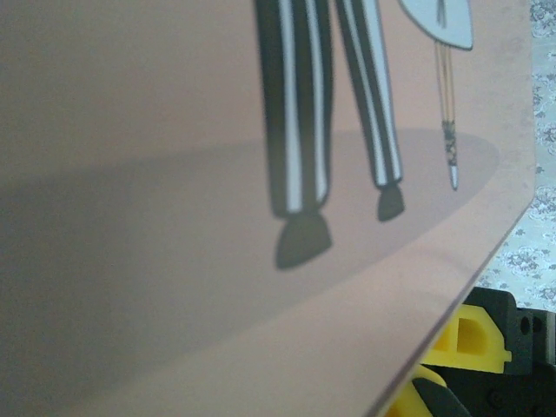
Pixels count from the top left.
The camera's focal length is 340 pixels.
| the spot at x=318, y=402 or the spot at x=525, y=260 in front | spot at x=318, y=402 |
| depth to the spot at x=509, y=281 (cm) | 64 |
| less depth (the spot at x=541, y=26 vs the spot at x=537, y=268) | spot at x=541, y=26 |
